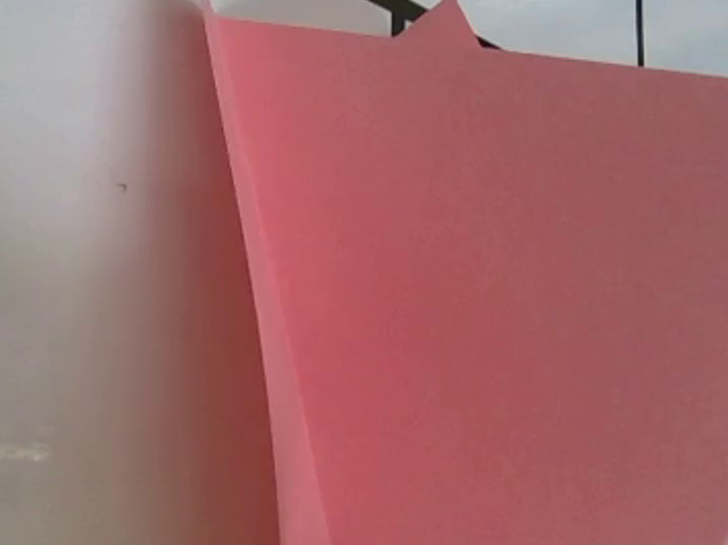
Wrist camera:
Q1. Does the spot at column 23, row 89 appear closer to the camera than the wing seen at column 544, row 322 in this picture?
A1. yes

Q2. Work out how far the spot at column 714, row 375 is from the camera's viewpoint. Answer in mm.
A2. The spot at column 714, row 375 sits about 148 mm away.

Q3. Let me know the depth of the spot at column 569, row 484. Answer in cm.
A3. I'd estimate 13.6 cm.

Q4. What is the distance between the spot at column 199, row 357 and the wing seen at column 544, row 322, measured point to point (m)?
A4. Somewhere around 0.059 m.

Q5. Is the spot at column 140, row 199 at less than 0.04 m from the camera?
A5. no

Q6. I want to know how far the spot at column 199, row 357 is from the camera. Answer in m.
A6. Maybe 0.107 m.

